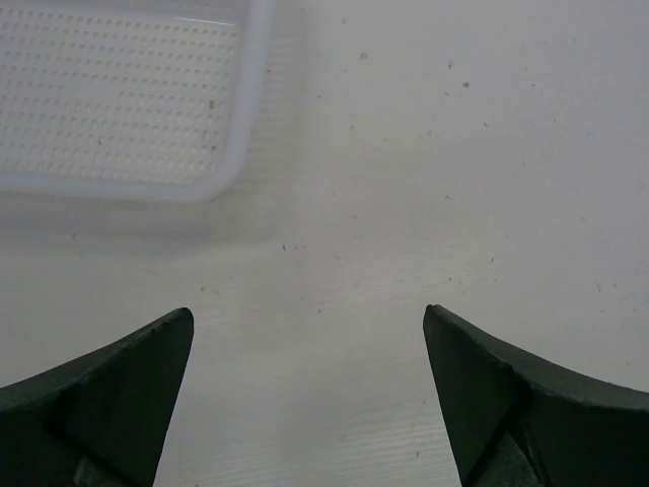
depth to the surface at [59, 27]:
39cm
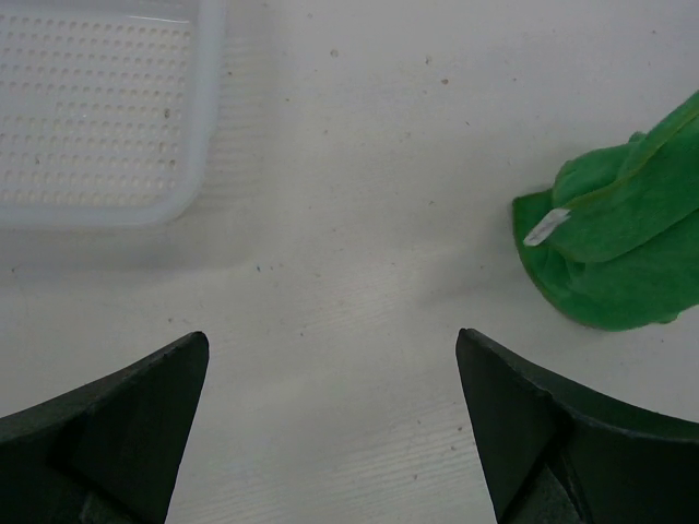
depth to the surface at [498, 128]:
40cm
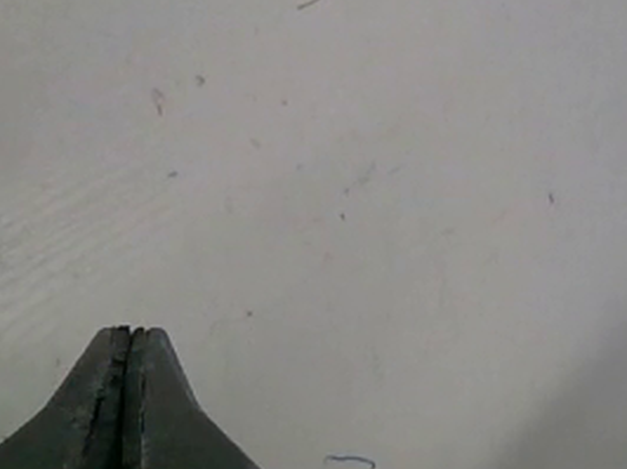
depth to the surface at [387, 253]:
31cm
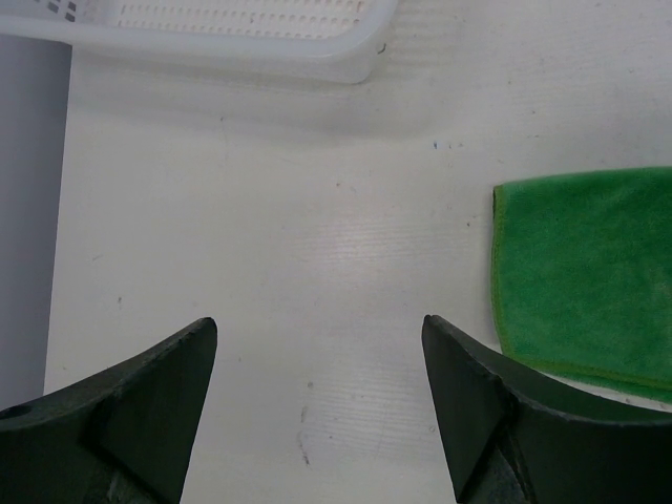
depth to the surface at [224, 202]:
34cm
